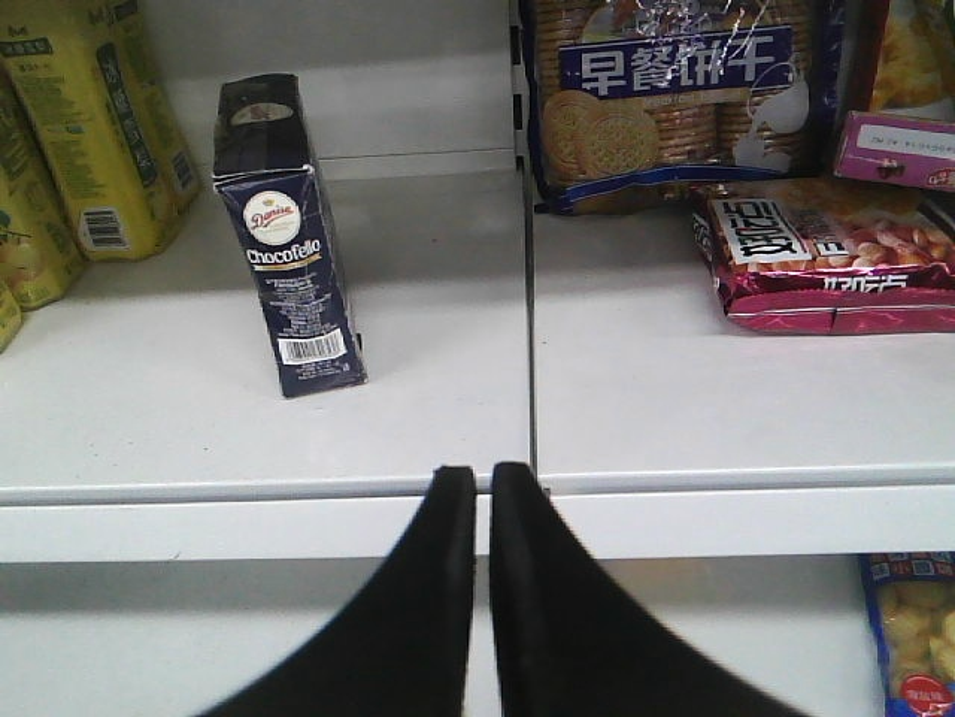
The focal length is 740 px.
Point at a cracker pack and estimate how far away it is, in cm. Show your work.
Location: (658, 96)
Endpoints: (533, 106), (836, 106)
Span in the image = 836 − 533 = 303 px
True span ≈ 19.3 cm
Depth = focal length × true span ÷ span in the image = 740 × 19.3 ÷ 303 = 47.1 cm
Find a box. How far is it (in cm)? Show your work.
Location: (266, 179)
Endpoints: (242, 247), (331, 223)
Span in the image = √((331 − 242)² + (247 − 223)²) = 92 px
True span ≈ 4.0 cm
Depth = focal length × true span ÷ span in the image = 740 × 4.0 ÷ 92 = 32.2 cm
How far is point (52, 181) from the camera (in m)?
0.478
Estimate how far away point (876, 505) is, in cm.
28.7
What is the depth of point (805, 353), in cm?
35.7
